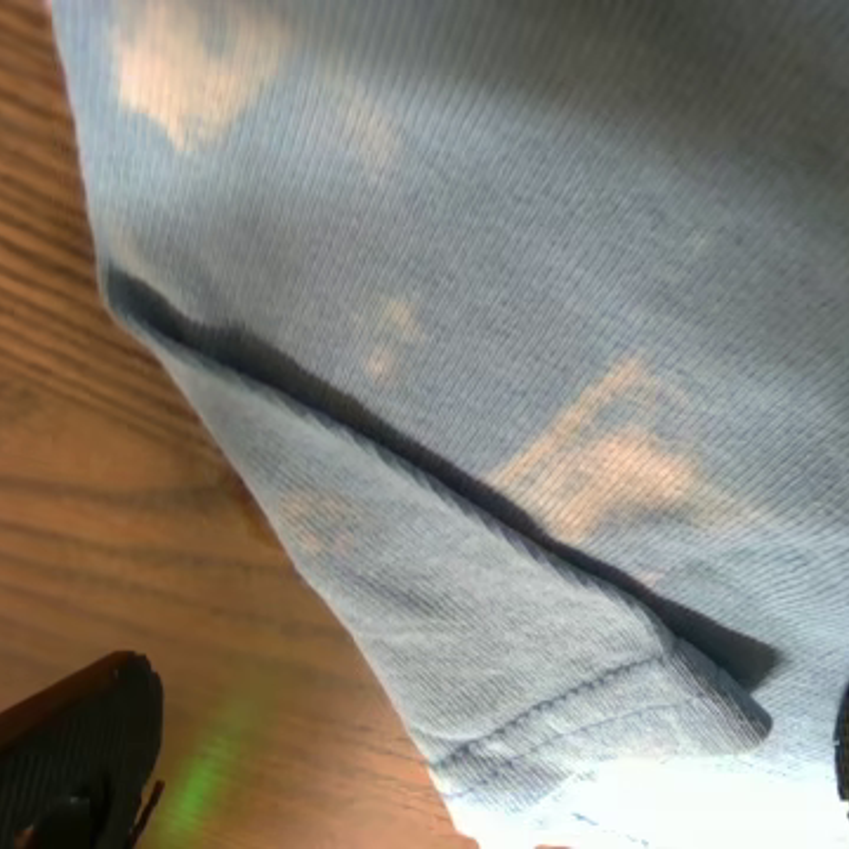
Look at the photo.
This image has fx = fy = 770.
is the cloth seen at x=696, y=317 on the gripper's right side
yes
